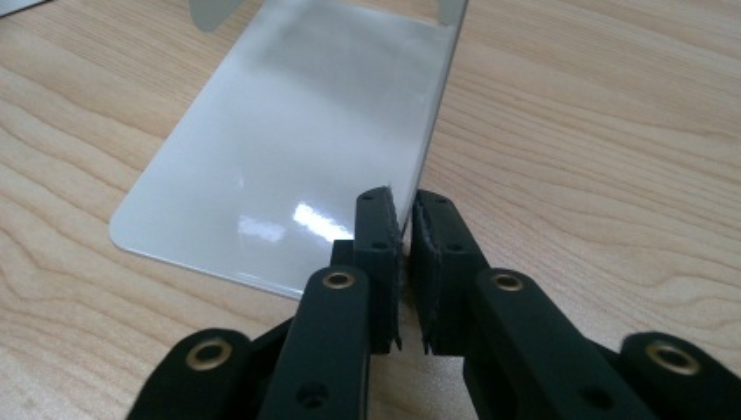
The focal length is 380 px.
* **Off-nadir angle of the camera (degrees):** 31
